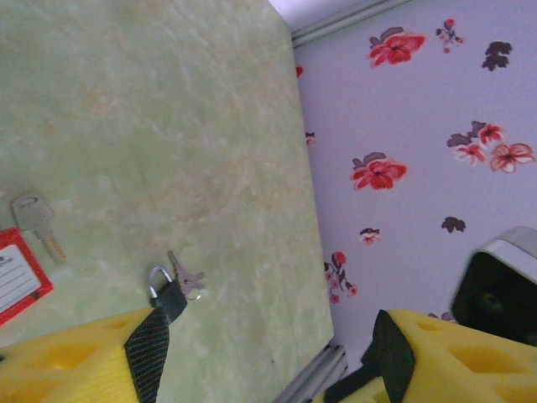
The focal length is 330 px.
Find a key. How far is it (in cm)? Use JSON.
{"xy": [34, 214], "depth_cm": 22.1}
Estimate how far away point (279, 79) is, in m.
0.66
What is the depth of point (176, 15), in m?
0.40
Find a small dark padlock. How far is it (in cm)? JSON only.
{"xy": [169, 297], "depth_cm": 29.9}
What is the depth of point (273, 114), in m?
0.60
